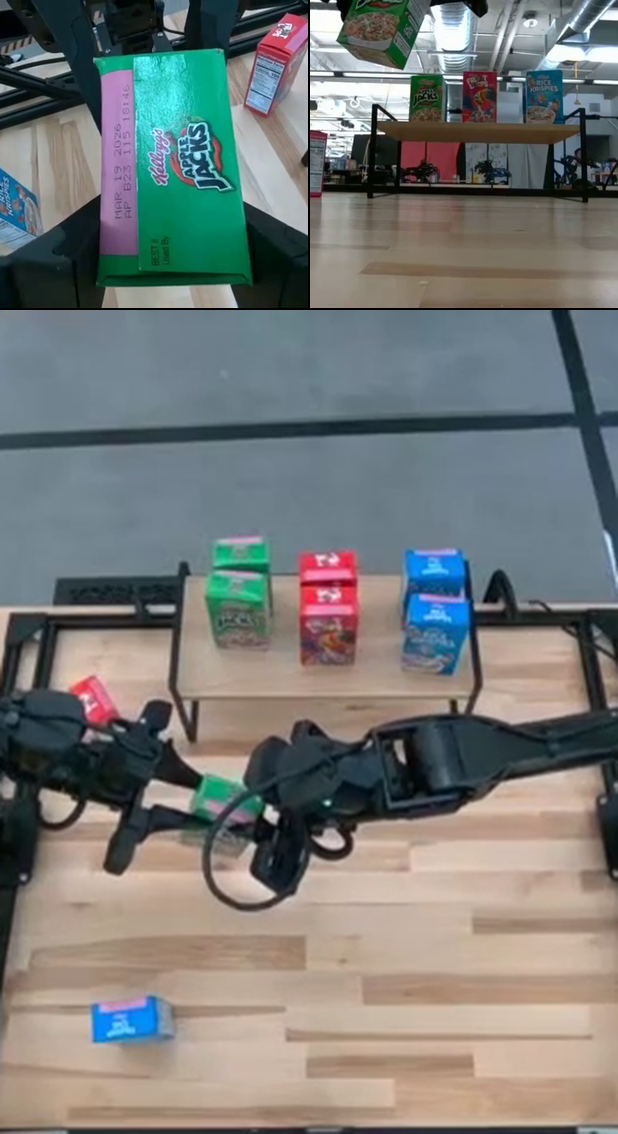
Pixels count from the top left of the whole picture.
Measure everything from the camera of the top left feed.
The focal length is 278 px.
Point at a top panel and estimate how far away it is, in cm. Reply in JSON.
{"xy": [228, 258], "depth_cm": 7.3}
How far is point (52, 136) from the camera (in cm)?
48.9
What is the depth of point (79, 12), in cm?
11.1
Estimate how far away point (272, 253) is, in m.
0.064
